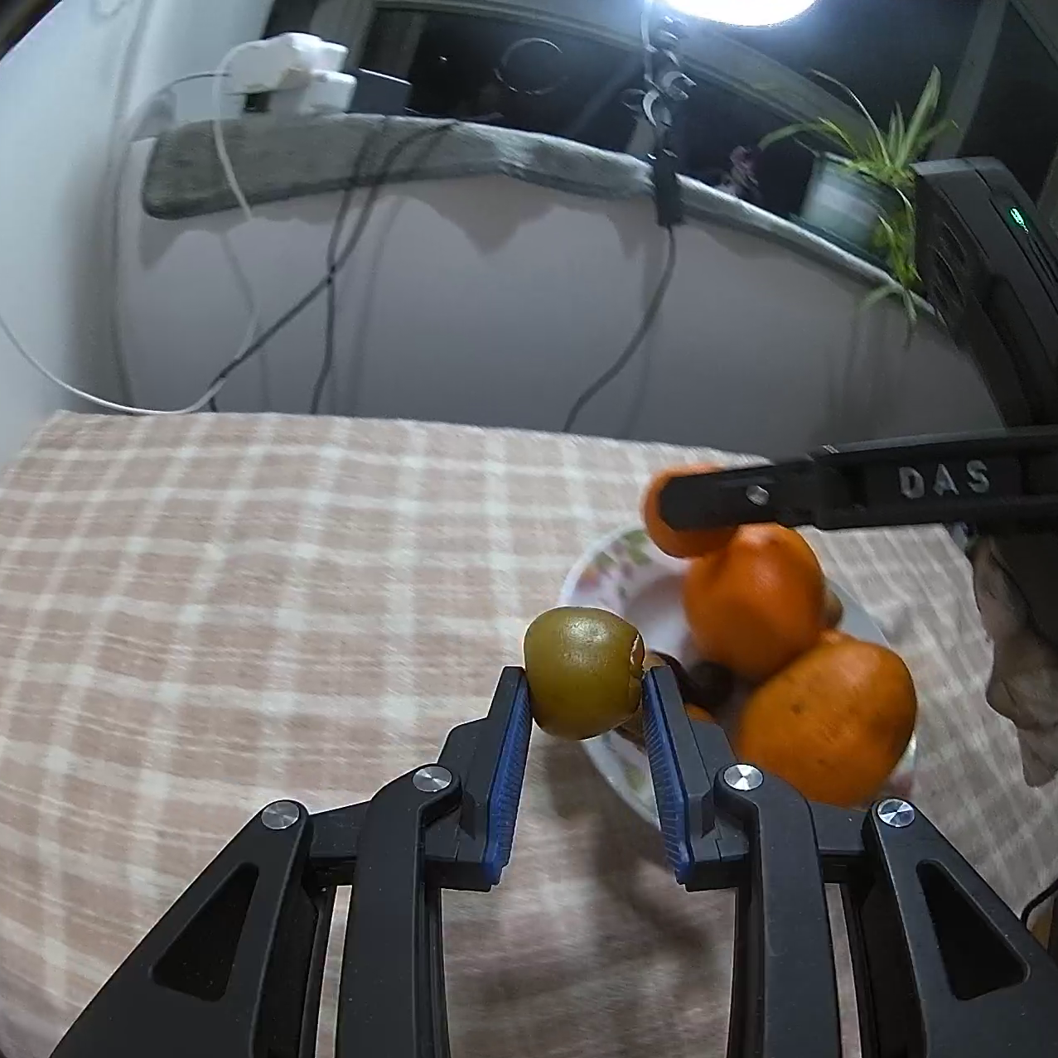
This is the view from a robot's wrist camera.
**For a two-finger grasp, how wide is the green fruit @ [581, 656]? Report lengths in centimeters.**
I'd estimate 3 centimeters.

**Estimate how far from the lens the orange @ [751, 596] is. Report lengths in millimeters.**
195 millimeters or so.

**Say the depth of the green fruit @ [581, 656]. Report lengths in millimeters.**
About 112 millimeters from the camera.

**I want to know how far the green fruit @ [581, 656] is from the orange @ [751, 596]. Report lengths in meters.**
Roughly 0.11 meters in a straight line.

